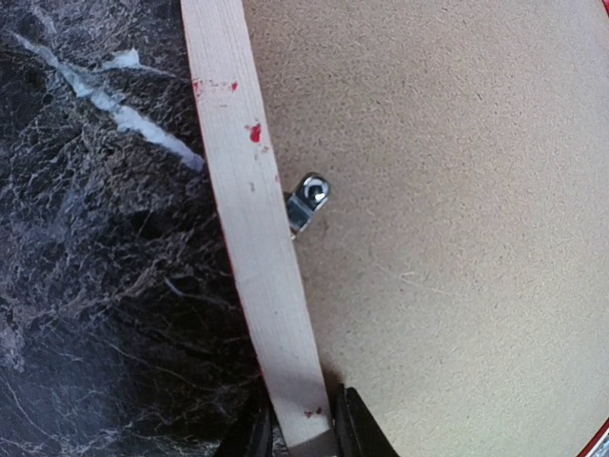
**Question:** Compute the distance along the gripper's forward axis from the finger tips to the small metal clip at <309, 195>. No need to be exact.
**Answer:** Approximately 1 inch.

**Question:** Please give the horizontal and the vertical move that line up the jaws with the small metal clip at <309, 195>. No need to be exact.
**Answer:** Right by 0 inches, then up by 2 inches.

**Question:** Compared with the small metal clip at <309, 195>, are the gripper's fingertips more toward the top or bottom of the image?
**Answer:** The gripper's fingertips are nearer the bottom of the image than the small metal clip at <309, 195>.

